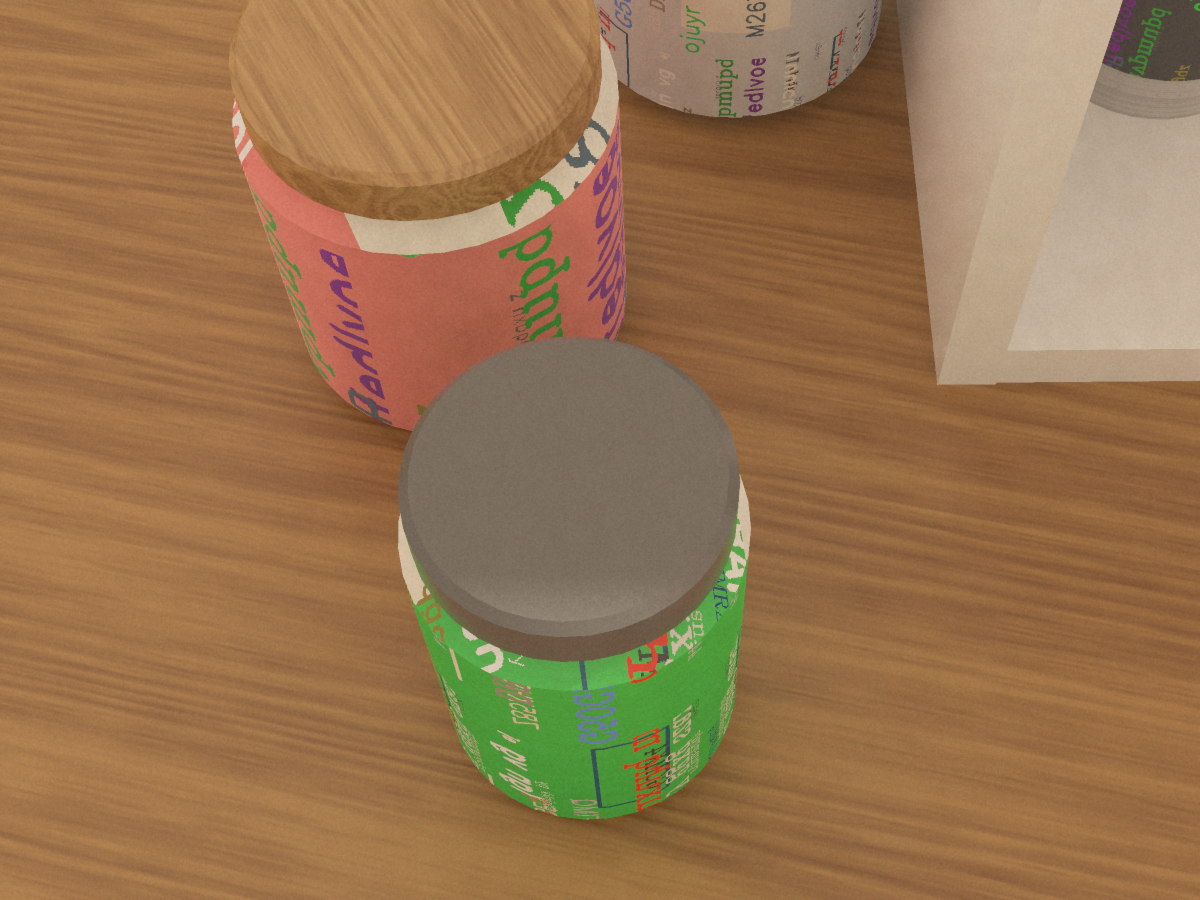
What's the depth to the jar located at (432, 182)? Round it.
32 cm
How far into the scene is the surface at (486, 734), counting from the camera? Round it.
33 cm
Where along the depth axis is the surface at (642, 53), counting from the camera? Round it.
44 cm
